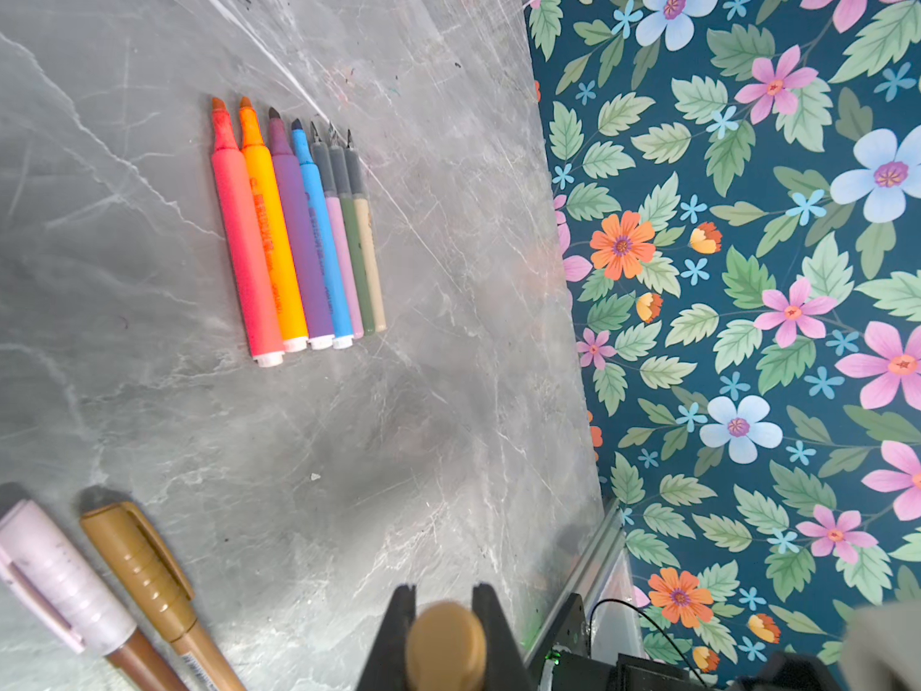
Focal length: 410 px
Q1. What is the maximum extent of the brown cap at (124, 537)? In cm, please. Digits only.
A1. 5.8

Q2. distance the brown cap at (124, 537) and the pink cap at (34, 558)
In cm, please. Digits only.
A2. 2.4

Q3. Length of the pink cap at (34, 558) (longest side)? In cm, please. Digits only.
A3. 5.8

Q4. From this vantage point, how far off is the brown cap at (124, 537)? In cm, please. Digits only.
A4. 15.5

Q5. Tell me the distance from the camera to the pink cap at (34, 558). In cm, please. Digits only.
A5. 13.5

